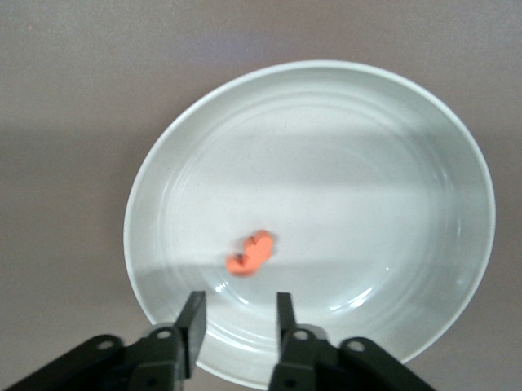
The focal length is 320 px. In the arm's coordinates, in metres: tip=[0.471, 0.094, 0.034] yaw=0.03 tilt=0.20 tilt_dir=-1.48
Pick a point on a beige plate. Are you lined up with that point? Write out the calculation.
Beige plate: at (326, 162)
Going straight down, the gripper lands at: (244, 278)
Offset right in the image: about 0.047 m
Offset up in the image: about 0.072 m
Image right, in the arm's axes = (cos(yaw), sin(yaw)) = (cos(0.03), sin(0.03)) = (1.000, 0.030)
Image up, in the arm's axes = (-sin(yaw), cos(yaw)) = (-0.030, 1.000)
Move = offset right * image right + offset up * image up = 0.047 * (1.000, 0.030) + 0.072 * (-0.030, 1.000) = (0.045, 0.073) m
New position = tip + move = (0.471, 0.094) + (0.045, 0.073) = (0.516, 0.167) m
Distance to move = sqrt(0.045^2 + 0.073^2) = 0.086 m
Lined up (within 0.02 m)? 0.086 >= 0.02, so no
